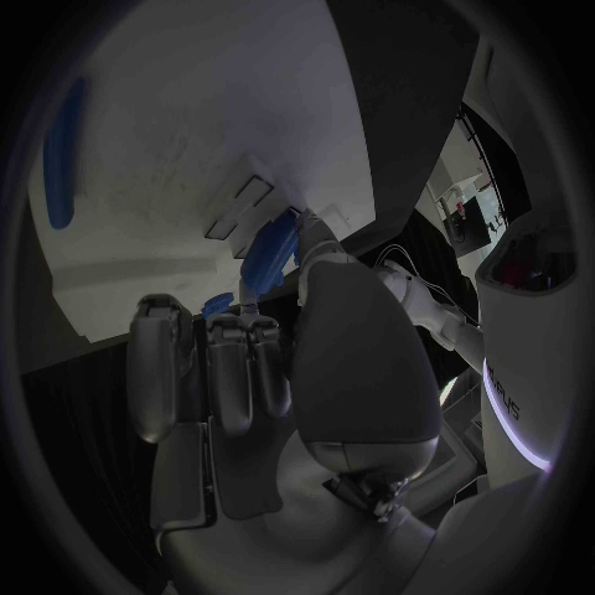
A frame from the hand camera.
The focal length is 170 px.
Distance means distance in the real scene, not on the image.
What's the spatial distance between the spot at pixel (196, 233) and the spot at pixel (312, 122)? 0.107 metres
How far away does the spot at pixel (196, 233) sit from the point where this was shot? 0.118 metres
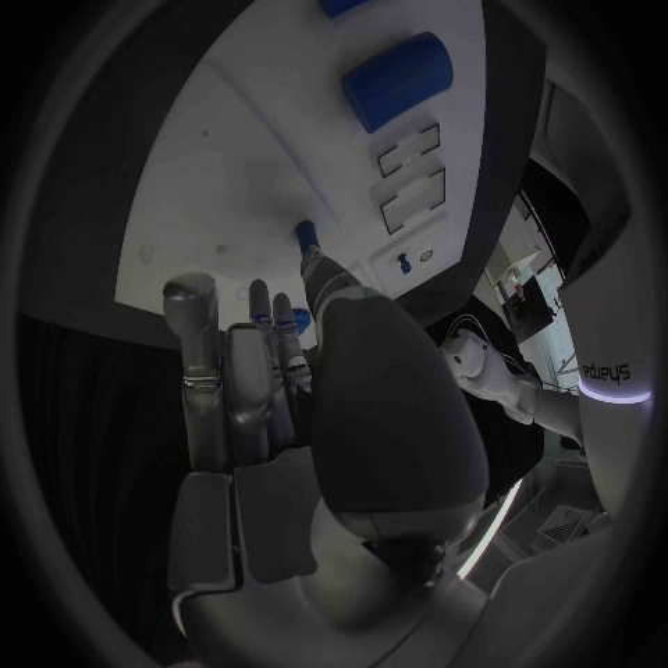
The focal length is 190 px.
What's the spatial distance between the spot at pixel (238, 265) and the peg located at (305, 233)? 0.068 metres
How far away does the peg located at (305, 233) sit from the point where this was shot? 0.142 metres
